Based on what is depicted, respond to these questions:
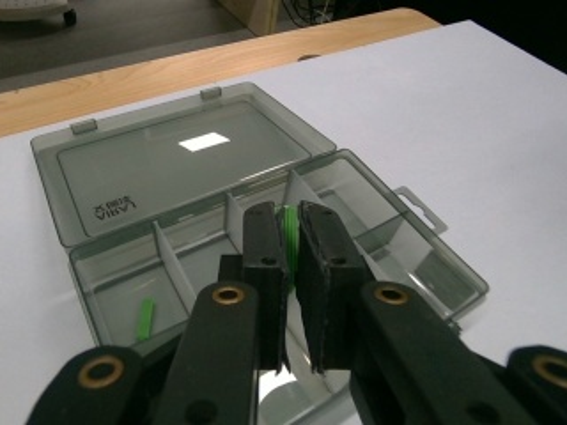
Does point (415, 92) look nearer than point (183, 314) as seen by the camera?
No

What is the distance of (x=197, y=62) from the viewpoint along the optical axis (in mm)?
437

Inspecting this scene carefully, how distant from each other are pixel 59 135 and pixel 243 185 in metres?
0.165

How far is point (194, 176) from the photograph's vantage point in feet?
0.950

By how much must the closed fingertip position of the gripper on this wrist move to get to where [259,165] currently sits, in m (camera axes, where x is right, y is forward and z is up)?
(-0.019, 0.192, 0.045)

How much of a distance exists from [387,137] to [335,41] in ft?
0.699

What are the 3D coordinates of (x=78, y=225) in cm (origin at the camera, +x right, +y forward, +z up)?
(-13.0, 23.3, -0.8)

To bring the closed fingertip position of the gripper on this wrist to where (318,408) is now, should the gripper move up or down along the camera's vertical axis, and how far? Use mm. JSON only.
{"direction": "down", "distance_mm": 77}

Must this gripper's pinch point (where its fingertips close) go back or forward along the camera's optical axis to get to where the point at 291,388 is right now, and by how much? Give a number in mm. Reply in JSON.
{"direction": "forward", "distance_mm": 95}

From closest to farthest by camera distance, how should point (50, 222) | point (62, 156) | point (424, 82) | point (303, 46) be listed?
1. point (50, 222)
2. point (62, 156)
3. point (424, 82)
4. point (303, 46)

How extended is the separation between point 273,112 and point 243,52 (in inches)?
6.63

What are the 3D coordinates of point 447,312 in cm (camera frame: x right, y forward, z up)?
(10.0, 24.7, -6.2)

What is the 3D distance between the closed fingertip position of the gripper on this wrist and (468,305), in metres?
0.150

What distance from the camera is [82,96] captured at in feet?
1.216

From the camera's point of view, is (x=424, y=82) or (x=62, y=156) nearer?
(x=62, y=156)

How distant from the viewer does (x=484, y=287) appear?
22.2 cm

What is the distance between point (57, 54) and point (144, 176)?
1.451 m

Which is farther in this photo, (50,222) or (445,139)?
(445,139)

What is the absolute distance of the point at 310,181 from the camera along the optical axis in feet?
0.923

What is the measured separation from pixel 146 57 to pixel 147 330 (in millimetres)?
1472

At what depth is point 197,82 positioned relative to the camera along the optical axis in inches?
16.23

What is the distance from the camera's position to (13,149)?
0.932 ft

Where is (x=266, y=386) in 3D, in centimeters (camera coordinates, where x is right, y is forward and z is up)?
(-1.0, 20.7, -9.4)

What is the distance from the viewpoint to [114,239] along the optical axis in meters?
0.215

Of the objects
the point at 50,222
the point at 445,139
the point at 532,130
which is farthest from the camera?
the point at 532,130

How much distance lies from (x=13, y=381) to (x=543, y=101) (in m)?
0.535

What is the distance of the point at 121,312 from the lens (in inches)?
8.65
